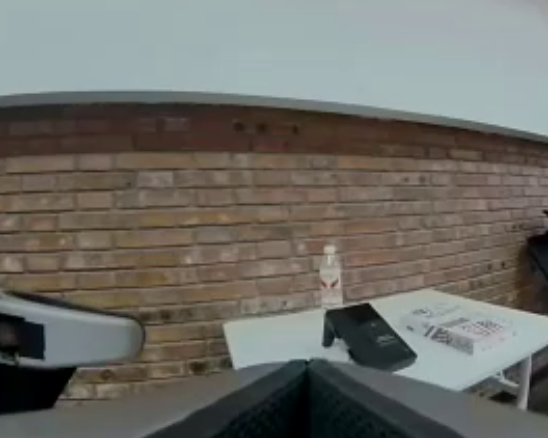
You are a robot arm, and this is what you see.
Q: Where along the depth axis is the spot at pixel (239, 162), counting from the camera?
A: 101.5 centimetres
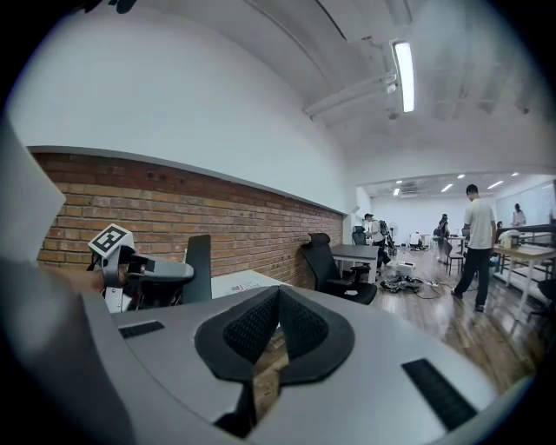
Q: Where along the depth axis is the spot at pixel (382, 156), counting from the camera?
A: 228.7 centimetres
